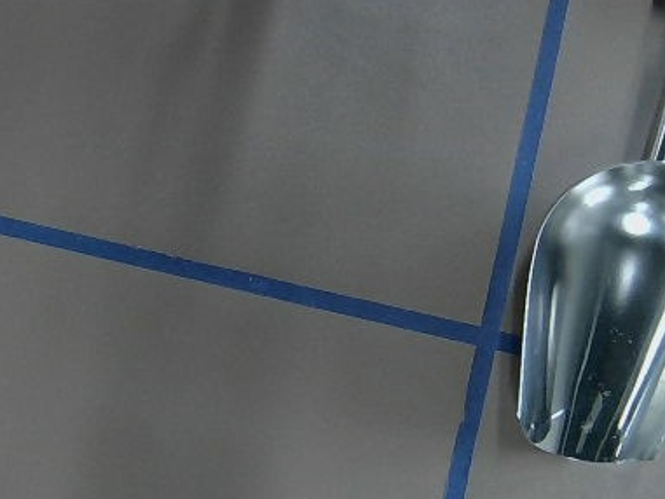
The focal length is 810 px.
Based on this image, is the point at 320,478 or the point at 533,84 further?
the point at 533,84

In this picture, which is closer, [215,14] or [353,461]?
[353,461]

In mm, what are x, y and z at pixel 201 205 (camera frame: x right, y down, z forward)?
(-70, -24, 429)

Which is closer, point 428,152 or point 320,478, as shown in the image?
point 320,478

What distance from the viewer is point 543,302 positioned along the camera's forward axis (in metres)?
0.406

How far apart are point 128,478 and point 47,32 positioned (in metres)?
0.248

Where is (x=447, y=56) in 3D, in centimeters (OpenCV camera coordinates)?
(6.2, -10.4, 44.8)

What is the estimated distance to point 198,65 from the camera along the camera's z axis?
44.0cm

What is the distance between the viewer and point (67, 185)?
426 mm

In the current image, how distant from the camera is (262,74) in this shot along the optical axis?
1.448 ft

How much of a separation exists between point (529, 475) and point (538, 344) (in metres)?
0.068

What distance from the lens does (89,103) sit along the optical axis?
43.4cm

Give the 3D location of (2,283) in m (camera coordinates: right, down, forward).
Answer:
(-0.176, 0.018, 0.416)

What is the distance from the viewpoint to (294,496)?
0.408 m

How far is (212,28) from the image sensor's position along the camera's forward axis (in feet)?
1.457

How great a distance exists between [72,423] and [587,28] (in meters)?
0.346

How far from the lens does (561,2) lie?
17.95 inches

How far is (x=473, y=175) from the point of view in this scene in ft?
1.439

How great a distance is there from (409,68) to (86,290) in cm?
21.1

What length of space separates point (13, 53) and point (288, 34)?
15.3 centimetres

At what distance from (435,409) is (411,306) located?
0.177 feet
